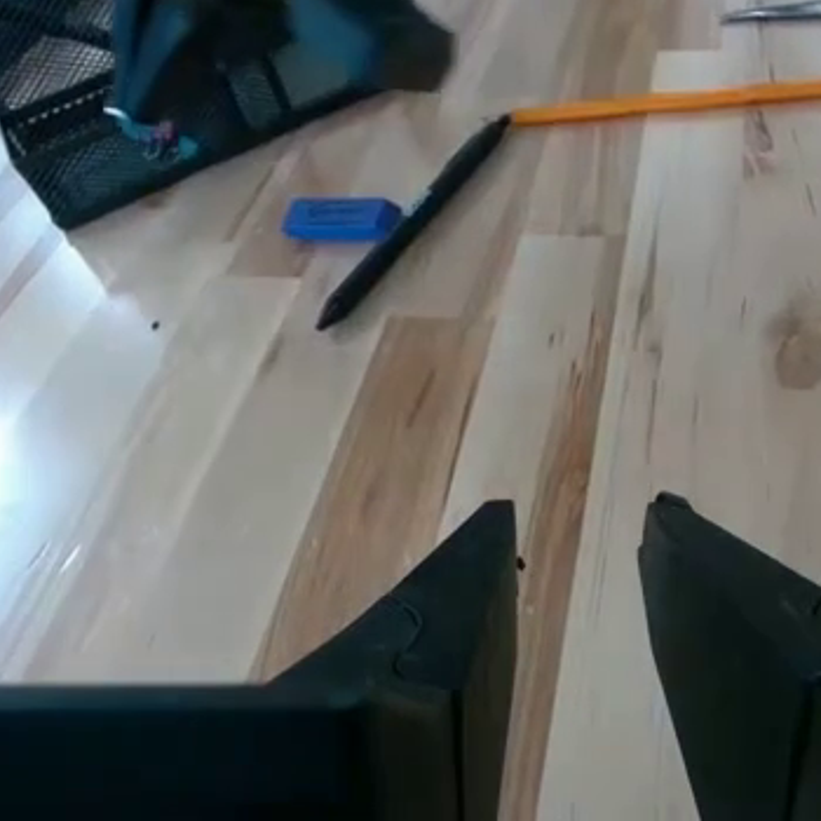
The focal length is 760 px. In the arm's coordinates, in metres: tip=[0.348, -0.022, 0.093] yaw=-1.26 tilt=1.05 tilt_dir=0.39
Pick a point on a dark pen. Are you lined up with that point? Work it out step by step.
Dark pen: at (357, 285)
Going straight down, the gripper lands at: (618, 745)
Error right in the picture ≈ -0.088 m
Error up in the picture ≈ 0.171 m
Picture right, in the arm's axes = (cos(yaw), sin(yaw)) = (cos(-1.26), sin(-1.26)) = (0.306, -0.952)
Picture up, in the arm's axes = (-sin(yaw), cos(yaw)) = (0.952, 0.306)
Move = error right × picture right + error up × picture up = -0.088 × (0.306, -0.952) + 0.171 × (0.952, 0.306) = (0.136, 0.136) m
New position = tip + move = (0.348, -0.022) + (0.136, 0.136) = (0.484, 0.114) m
Length of the move = √(0.136² + 0.136²) = 0.192 m
Lined up (within 0.02 m)? 0.192 ≥ 0.02, so no
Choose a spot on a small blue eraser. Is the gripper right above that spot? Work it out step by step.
Small blue eraser: at (331, 221)
Going straight down, the gripper lands at: (618, 745)
Error right in the picture ≈ -0.104 m
Error up in the picture ≈ 0.210 m
Picture right, in the arm's axes = (cos(yaw), sin(yaw)) = (cos(-1.26), sin(-1.26)) = (0.306, -0.952)
Picture up, in the arm's axes = (-sin(yaw), cos(yaw)) = (0.952, 0.306)
Move = error right × picture right + error up × picture up = -0.104 × (0.306, -0.952) + 0.210 × (0.952, 0.306) = (0.168, 0.163) m
New position = tip + move = (0.348, -0.022) + (0.168, 0.163) = (0.516, 0.141) m
Length of the move = √(0.168² + 0.163²) = 0.234 m
Lined up (within 0.02 m)? 0.234 ≥ 0.02, so no
